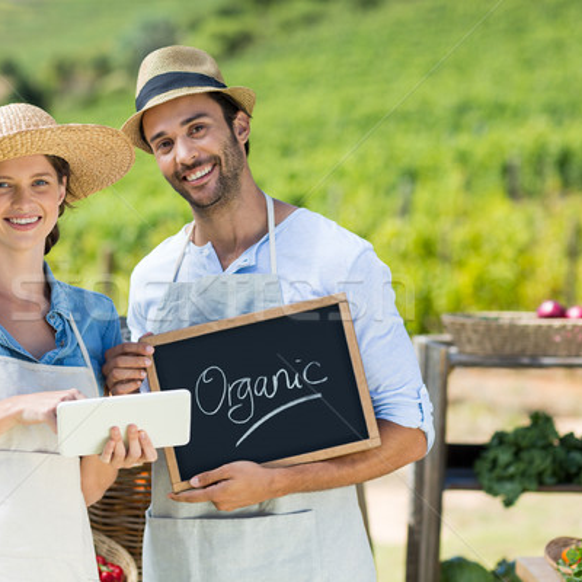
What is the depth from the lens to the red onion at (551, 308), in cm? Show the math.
Edge pixels: (536, 309), (566, 309)
Actual size across the line of sight: about 12.5 cm
Size in pixels = 566 - 536 = 30 px
Focal length: about 800 px
Depth = focal length * actual size / size in pixels = 800 * 12.5 / 30 = 333.3 cm
